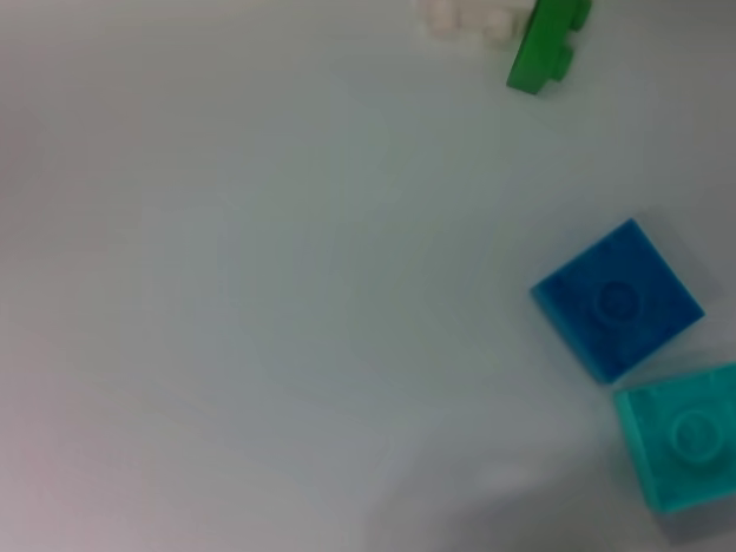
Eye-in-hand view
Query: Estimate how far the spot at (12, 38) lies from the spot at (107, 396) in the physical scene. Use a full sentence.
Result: The spot at (107, 396) and the spot at (12, 38) sit about 10.7 centimetres from each other.
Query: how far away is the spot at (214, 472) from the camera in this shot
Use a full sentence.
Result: The depth of the spot at (214, 472) is 19.0 centimetres.
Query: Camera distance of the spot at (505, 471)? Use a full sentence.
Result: The range from the camera to the spot at (505, 471) is 19.1 centimetres.
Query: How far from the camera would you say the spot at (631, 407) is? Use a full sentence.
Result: The distance from the camera to the spot at (631, 407) is 18.4 centimetres.
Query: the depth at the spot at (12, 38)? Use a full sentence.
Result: Measured from the camera, the spot at (12, 38) is 20.9 centimetres away.
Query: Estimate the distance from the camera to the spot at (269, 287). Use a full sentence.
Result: Seen from the camera, the spot at (269, 287) lies at a depth of 19.8 centimetres.
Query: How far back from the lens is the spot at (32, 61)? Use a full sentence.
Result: Along the camera's viewing axis, the spot at (32, 61) is 20.8 centimetres out.
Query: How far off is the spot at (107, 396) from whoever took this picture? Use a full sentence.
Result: The camera sees the spot at (107, 396) at a depth of 19.3 centimetres.
